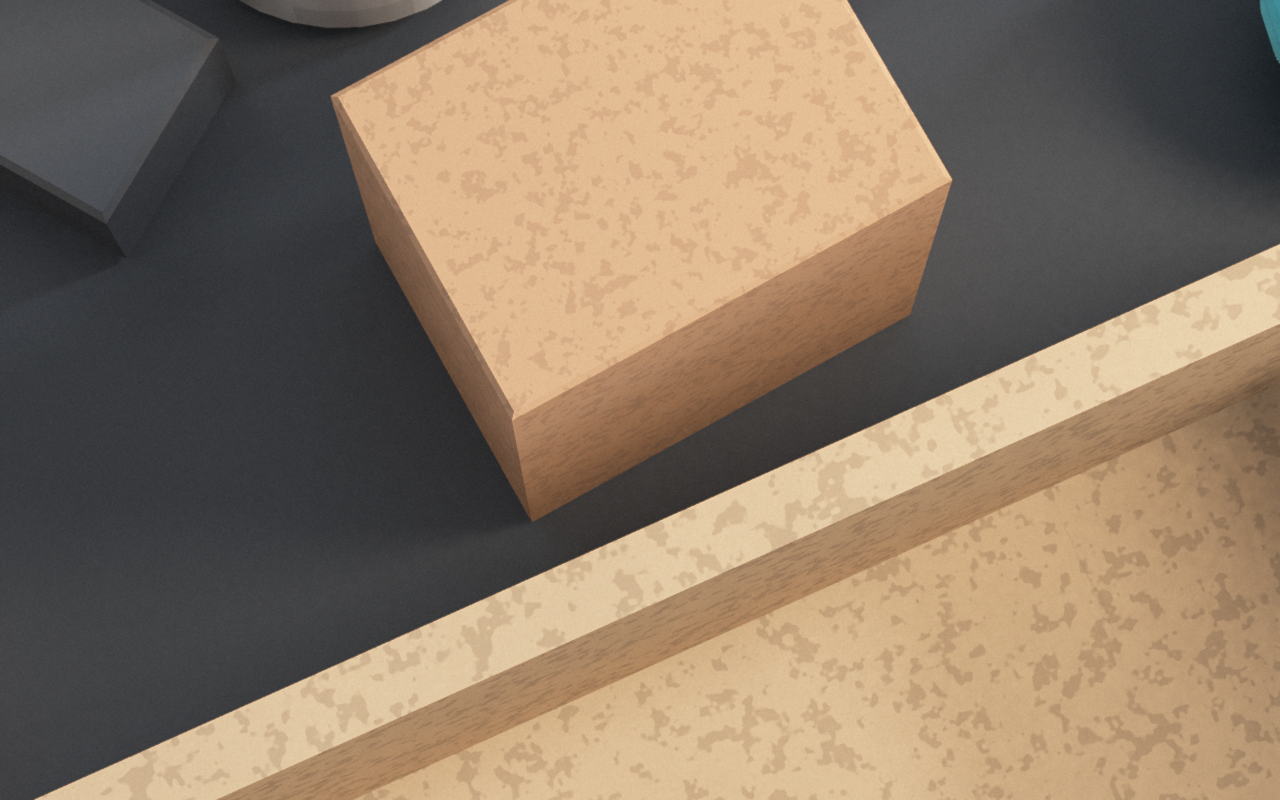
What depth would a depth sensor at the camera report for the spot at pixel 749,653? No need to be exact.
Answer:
approximately 62 centimeters
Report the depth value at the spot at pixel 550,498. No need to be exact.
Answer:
approximately 61 centimeters
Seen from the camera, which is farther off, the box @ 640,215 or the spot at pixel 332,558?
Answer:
the spot at pixel 332,558
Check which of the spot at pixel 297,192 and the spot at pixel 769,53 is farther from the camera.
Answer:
the spot at pixel 297,192
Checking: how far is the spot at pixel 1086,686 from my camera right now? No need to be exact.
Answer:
approximately 61 centimeters
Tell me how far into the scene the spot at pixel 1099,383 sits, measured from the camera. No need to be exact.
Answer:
approximately 55 centimeters
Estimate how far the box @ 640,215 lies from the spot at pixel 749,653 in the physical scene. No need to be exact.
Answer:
approximately 10 centimeters
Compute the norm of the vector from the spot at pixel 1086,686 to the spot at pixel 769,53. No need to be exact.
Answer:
approximately 13 centimeters
